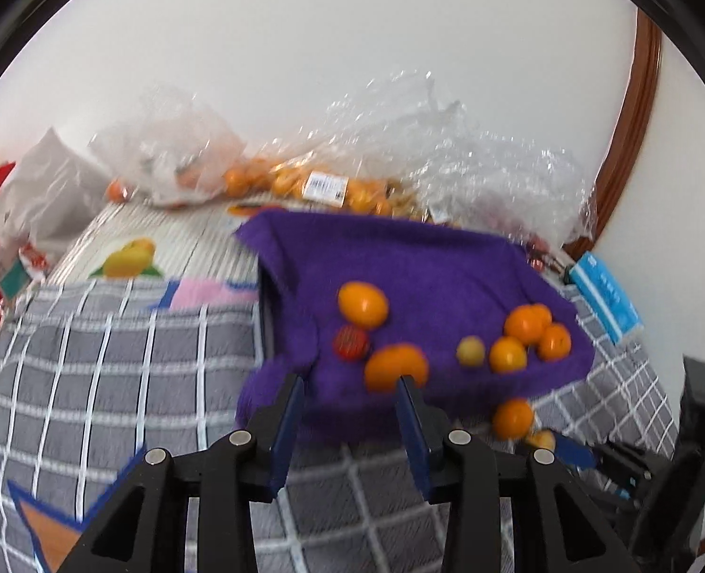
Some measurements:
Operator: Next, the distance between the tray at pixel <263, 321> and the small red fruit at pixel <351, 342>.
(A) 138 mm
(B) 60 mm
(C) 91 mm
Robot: B
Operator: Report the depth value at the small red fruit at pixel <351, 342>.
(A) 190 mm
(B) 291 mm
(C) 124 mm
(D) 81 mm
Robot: A
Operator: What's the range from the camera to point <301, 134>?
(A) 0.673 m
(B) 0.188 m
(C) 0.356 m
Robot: C
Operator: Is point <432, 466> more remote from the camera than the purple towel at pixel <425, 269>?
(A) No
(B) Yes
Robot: A
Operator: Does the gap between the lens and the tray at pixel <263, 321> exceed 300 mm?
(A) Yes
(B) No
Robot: B
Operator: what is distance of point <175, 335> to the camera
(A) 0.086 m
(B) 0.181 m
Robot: B
